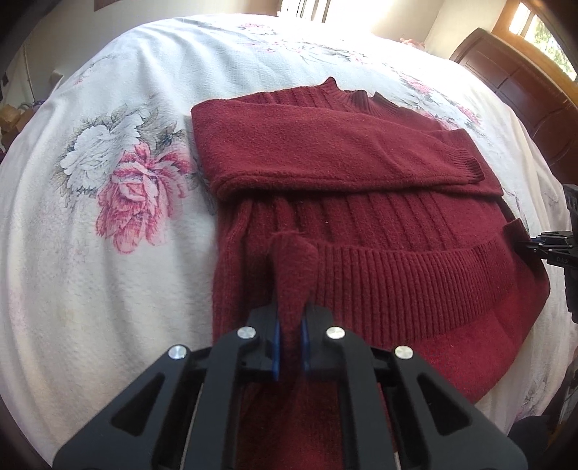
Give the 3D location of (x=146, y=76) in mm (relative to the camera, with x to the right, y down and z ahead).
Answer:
(-279, -311, 272)

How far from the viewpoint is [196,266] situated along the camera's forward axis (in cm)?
13.6

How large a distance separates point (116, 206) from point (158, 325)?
0.343 feet

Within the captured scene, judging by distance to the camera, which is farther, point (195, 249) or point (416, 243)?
point (416, 243)

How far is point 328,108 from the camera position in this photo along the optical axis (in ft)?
0.896

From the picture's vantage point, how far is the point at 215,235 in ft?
0.489

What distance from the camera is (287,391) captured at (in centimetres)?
10.1

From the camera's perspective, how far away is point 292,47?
437 mm

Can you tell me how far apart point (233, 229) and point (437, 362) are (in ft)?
0.577

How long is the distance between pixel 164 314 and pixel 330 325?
0.323 feet

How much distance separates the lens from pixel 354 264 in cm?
14.7

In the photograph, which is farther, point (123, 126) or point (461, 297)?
point (123, 126)

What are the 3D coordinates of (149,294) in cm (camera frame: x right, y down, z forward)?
(-9.0, 3.6, 11.7)

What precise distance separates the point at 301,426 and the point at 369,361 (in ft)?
0.244

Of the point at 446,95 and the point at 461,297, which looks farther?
the point at 446,95

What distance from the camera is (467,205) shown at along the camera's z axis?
23.3 centimetres

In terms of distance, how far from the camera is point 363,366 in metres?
0.061

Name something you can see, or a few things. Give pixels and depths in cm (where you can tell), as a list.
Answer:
- white floral bedspread (108, 253): 12.1 cm
- dark wooden headboard (523, 82)
- dark red knit sweater (361, 162): 19.5 cm
